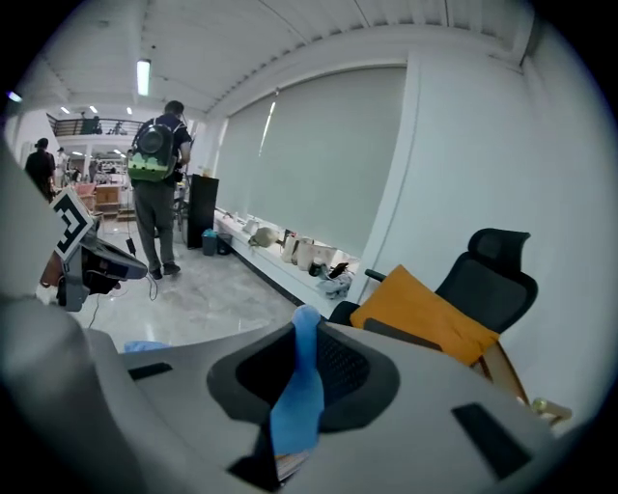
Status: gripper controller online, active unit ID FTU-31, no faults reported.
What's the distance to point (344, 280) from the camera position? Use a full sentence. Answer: In this image, the depth of point (344, 280) is roughly 104 centimetres.
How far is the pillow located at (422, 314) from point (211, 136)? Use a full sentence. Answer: Point (211, 136) lies at a distance from the pillow located at (422, 314) of about 452 centimetres.
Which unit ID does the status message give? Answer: FTU-31
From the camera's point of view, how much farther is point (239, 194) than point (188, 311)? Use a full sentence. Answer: From the viewpoint, point (239, 194) is farther than point (188, 311) by approximately 116 centimetres.
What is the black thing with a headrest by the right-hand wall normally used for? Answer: It is an office chair, normally used for sitting on.
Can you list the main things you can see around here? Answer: I can see a black office chair, an orange cushion, a large window covering, a few people, a black-and-white marker and some items along the window ledge.
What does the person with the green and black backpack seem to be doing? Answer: Standing or walking, facing away
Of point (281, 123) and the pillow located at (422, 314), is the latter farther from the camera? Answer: No.
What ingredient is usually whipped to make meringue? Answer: Egg whites, with sugar
